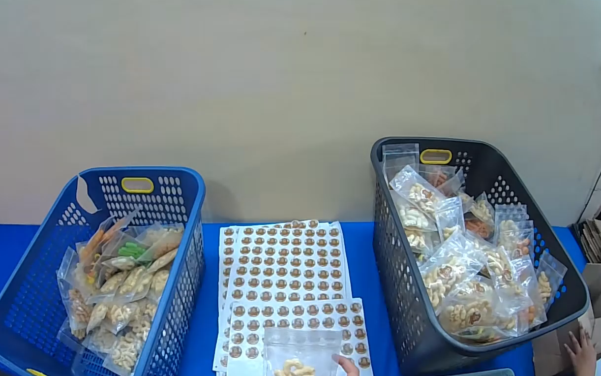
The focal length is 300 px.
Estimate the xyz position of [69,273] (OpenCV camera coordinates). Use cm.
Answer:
(-60.0, 20.7, 59.3)

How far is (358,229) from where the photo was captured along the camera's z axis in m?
0.965

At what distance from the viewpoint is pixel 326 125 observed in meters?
0.849

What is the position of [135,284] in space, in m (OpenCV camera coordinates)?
(-0.437, 0.250, 0.682)

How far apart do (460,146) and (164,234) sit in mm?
862

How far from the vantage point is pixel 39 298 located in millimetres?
480

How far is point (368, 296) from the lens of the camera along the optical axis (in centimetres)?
78.4

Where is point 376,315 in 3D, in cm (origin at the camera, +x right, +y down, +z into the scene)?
(21.1, 33.4, 74.3)

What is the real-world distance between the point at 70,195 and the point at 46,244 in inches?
6.09

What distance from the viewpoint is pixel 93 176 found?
692 millimetres

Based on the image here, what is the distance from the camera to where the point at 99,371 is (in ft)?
1.744

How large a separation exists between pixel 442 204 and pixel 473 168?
28.0cm

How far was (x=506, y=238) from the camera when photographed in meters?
0.647

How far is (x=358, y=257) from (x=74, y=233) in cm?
83.3

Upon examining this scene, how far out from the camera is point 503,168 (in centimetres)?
72.8

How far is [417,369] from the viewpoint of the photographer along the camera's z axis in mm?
546

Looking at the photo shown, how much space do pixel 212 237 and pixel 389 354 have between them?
2.100ft
